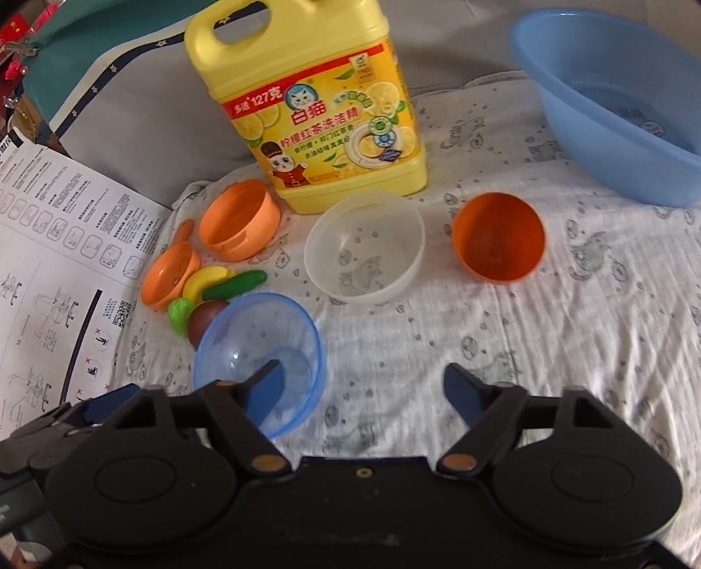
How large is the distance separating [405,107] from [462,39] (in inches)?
6.59

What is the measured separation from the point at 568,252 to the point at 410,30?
29.0cm

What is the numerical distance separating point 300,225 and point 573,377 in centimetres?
27.4

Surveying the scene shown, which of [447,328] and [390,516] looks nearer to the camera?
[390,516]

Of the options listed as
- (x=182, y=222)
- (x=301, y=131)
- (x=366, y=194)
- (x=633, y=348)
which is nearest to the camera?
(x=633, y=348)

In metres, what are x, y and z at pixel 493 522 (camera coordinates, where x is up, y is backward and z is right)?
(-0.038, -0.040, 0.021)

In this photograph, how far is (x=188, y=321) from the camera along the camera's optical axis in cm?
27.4

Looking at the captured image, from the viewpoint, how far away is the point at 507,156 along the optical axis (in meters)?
0.273

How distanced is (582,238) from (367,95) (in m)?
0.196

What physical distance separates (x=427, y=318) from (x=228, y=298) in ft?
0.630

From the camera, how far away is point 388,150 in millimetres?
249

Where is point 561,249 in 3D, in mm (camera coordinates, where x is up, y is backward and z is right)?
(30, -215, 152)

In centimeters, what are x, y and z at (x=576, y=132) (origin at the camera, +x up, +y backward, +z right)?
(12.8, -20.1, 17.4)

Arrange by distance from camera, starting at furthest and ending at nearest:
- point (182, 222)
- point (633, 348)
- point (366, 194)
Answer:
point (182, 222), point (366, 194), point (633, 348)

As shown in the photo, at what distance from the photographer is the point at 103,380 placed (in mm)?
339

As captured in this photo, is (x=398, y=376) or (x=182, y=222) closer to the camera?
(x=398, y=376)

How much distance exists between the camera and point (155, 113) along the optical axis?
1.190 ft

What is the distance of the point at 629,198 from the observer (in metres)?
0.206

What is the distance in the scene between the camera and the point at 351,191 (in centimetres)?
28.5

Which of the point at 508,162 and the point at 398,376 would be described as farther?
the point at 508,162

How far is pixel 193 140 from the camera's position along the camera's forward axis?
1.339ft

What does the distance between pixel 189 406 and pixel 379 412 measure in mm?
148

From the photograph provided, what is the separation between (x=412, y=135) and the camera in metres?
0.245
